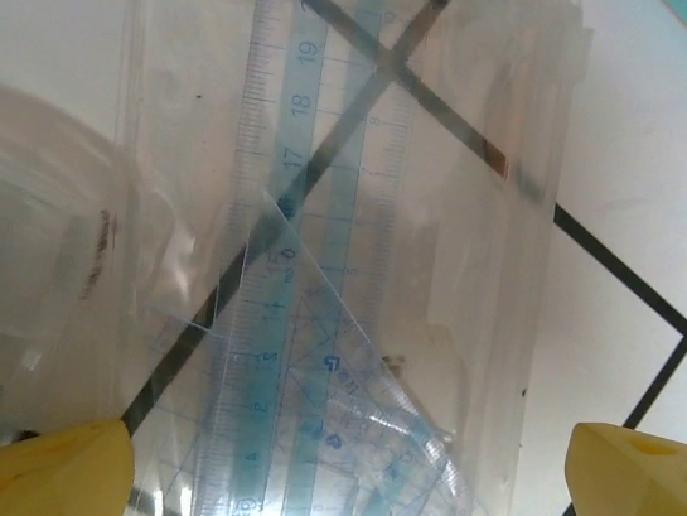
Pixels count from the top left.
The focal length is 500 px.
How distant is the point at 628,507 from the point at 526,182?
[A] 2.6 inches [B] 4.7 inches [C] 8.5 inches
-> A
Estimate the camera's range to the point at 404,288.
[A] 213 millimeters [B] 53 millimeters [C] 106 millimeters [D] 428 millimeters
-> C
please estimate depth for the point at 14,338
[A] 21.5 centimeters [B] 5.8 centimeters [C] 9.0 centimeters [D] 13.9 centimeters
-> C
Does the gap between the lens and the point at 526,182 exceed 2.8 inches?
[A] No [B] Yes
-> B
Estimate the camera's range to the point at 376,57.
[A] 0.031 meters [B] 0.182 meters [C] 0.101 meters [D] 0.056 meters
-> C
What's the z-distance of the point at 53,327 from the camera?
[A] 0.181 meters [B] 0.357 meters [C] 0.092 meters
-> C
